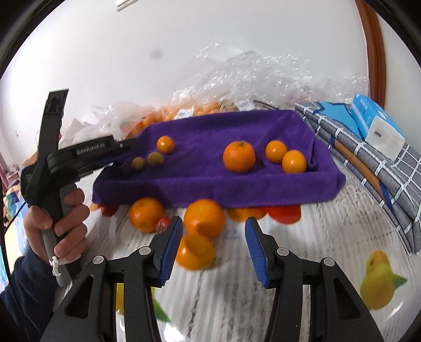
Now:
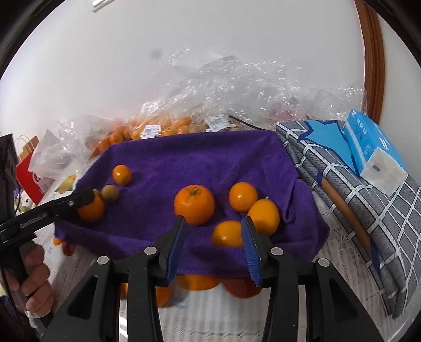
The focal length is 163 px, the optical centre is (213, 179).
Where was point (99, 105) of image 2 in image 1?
[128, 95]
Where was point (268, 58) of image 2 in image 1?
[283, 52]
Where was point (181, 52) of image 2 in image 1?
[207, 48]
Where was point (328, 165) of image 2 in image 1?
[338, 128]
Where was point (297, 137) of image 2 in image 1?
[312, 111]
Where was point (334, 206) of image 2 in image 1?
[347, 160]
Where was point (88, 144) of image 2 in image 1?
[123, 127]
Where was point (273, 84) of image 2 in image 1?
[289, 74]
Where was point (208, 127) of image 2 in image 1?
[237, 109]
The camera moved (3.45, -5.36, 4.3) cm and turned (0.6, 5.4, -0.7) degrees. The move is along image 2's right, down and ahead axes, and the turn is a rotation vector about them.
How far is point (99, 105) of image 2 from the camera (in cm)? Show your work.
Same point in image 1: (128, 95)
Lens distortion: too large to triangulate
Depth ≈ 39.7 cm
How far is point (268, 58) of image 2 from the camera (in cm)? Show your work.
Same point in image 1: (283, 52)
Lens distortion: too large to triangulate
Depth ≈ 30.4 cm
